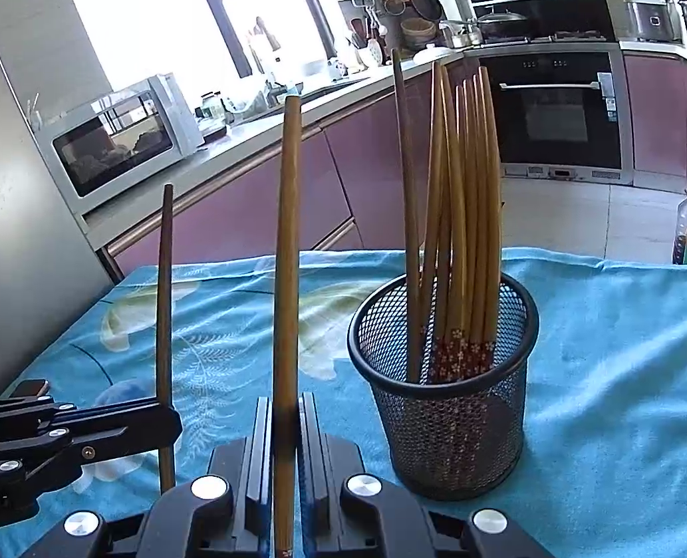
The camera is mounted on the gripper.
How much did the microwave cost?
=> The photo can't show what the microwave cost.
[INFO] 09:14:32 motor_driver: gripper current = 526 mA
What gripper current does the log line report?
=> The log line reports a gripper current of 526 mA.
What distance is the point at (x=466, y=364) from the camera at (cm)? Leave out the unit.
=> 20
How far off is the point at (x=84, y=25) from whoever took this picture (cm)? Leave out the unit.
=> 102
closer one? the chopsticks located at (x=462, y=221) / the point at (x=15, y=415)
=> point at (x=15, y=415)
Quick one: depth of the point at (x=557, y=173) (cm)? Leave out the unit.
=> 211
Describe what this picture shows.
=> In a kitchen, a black gripper holds a chopstick upright over a cloth-covered table, beside a mesh holder full of chopsticks and another gripper holding a chopstick on the left.
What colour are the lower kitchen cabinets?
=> Pinkish purple
